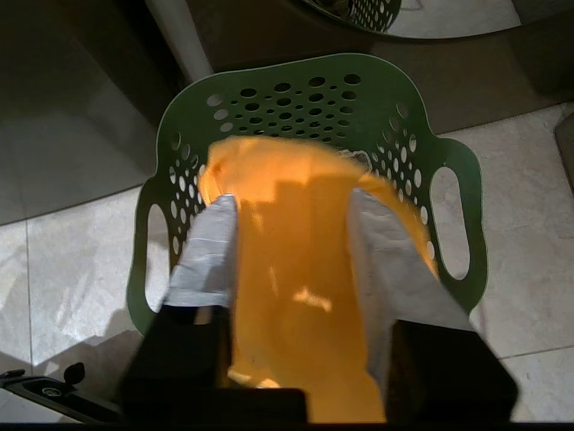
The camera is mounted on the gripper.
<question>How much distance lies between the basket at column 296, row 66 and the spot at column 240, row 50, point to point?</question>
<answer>roughly 6.8 cm</answer>
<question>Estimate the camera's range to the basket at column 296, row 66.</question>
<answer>roughly 45.0 cm</answer>
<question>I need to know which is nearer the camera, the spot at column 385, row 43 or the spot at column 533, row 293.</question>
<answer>the spot at column 385, row 43</answer>
